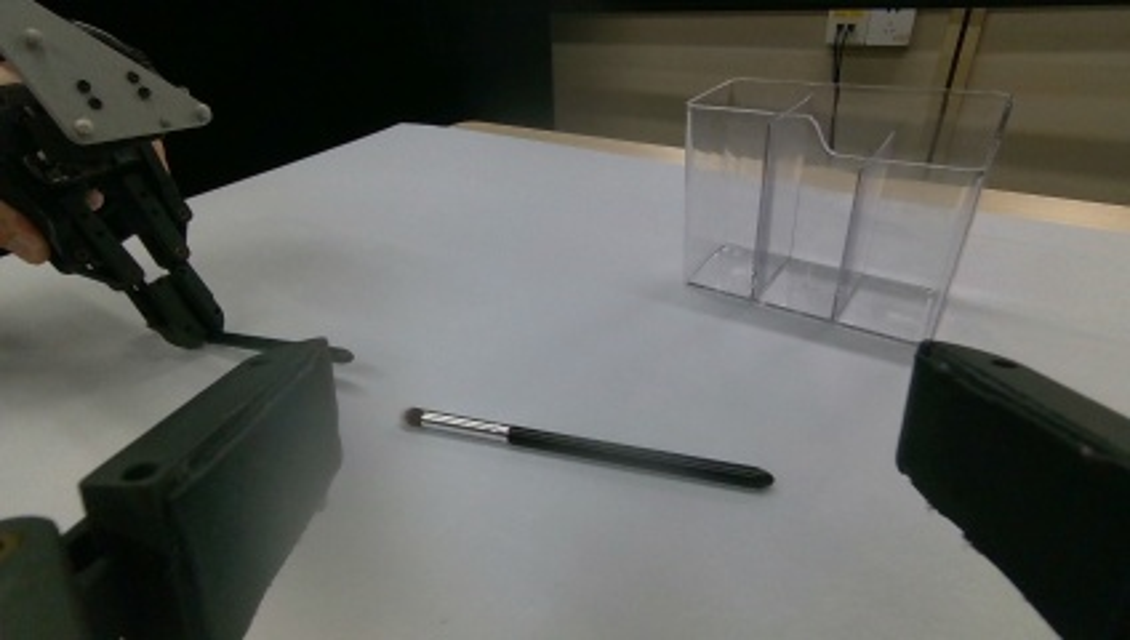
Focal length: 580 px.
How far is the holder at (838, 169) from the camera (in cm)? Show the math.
Actual size ~ 12.4 cm
Edges: (686, 201), (970, 217)
Size in the image = sqrt((970 - 686)**2 + (217 - 201)**2) = 284 px
Depth = focal length * actual size / size in the image = 580 * 12.4 / 284 = 25.3 cm
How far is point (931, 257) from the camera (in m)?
0.242
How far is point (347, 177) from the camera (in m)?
0.549
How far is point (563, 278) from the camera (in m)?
0.350
